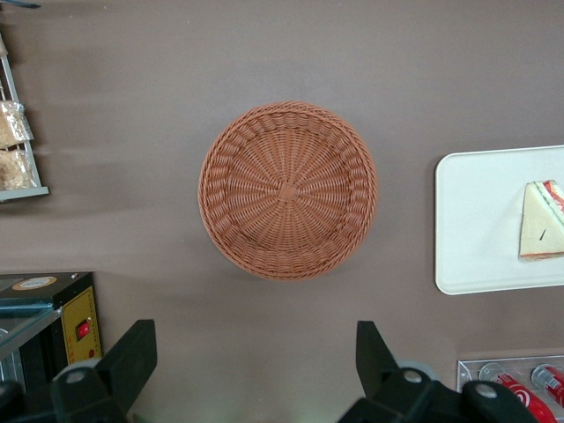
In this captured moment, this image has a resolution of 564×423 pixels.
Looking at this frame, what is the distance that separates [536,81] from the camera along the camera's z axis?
1.957 ft

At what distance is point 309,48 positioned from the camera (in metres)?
0.576

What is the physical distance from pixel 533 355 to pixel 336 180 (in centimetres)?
54.1

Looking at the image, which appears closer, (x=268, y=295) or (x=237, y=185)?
(x=237, y=185)

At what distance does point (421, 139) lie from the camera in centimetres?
60.7

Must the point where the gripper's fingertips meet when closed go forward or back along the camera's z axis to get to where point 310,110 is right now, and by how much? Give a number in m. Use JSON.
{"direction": "forward", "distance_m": 0.373}

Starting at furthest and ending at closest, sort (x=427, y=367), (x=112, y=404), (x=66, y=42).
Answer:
1. (x=427, y=367)
2. (x=66, y=42)
3. (x=112, y=404)

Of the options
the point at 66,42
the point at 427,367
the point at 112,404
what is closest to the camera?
the point at 112,404

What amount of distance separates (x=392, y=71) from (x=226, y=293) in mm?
495

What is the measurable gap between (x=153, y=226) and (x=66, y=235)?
15.9cm

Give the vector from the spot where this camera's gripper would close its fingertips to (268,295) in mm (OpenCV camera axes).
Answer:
(-18, 98, 482)

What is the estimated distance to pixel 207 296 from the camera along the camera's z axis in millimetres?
642

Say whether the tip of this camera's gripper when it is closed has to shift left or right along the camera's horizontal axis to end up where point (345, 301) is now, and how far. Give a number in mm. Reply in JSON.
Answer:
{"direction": "right", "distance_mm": 128}

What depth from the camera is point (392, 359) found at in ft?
0.382

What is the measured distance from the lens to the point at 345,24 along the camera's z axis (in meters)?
0.571

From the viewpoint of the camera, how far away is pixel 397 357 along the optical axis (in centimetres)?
67.5

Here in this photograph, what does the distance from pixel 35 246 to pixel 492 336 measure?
2.904 ft

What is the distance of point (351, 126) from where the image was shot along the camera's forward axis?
599mm

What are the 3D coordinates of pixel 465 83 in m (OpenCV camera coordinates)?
(0.317, -0.232, 0.593)

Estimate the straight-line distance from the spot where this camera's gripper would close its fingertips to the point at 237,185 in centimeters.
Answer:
45.2

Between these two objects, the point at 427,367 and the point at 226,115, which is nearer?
the point at 226,115

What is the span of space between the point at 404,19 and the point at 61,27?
22.42 inches

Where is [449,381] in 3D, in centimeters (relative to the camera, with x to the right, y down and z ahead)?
(33.5, 33.4, 68.6)

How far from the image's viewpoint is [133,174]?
1.973 ft

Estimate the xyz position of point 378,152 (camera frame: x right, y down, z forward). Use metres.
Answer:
(0.167, -0.114, 0.608)

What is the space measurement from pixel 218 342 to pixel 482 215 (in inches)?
21.80

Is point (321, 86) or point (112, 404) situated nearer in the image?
point (112, 404)
